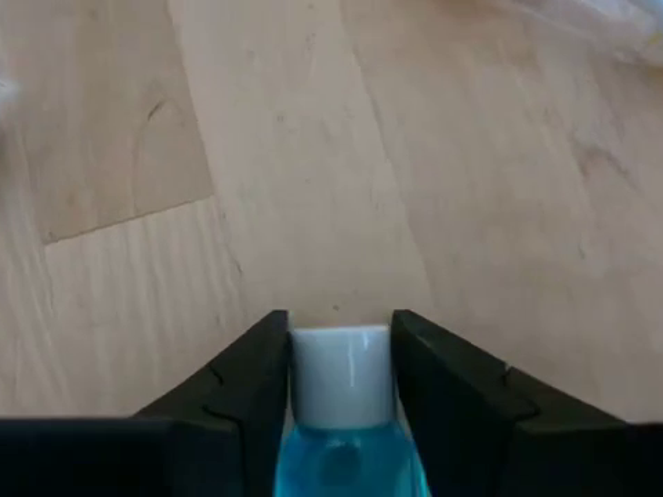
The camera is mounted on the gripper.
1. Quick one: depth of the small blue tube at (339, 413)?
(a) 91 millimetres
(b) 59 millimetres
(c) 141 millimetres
a
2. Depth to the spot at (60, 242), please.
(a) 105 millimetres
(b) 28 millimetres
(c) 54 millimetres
a
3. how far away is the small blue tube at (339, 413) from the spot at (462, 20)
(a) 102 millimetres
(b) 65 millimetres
a
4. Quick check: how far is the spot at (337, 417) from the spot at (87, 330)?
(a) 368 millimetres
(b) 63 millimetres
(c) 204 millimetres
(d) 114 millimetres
b
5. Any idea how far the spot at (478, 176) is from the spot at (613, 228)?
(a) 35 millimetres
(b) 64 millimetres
a
